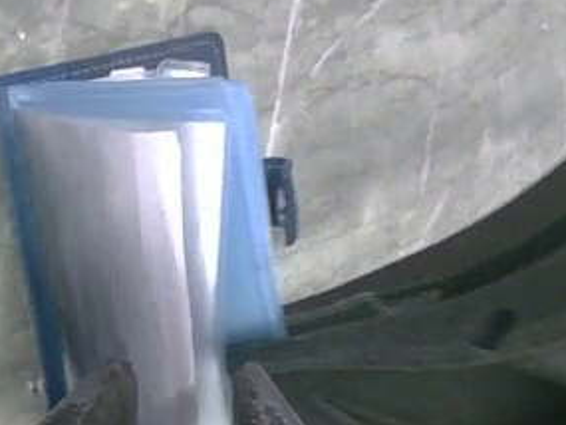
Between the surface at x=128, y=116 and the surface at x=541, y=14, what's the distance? About 243 mm
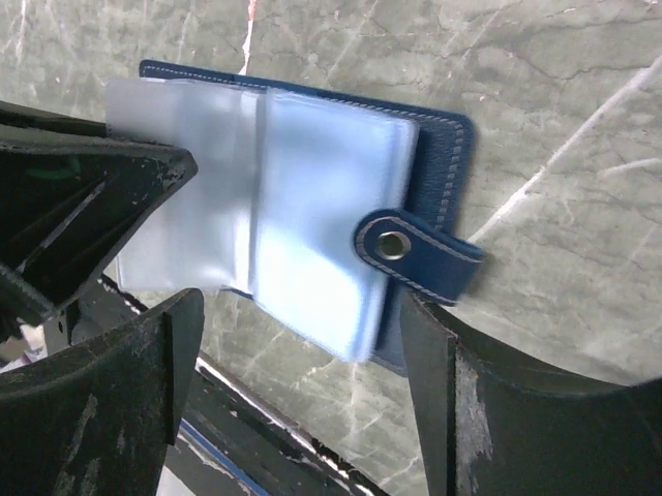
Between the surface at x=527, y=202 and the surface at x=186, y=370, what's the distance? About 115 mm
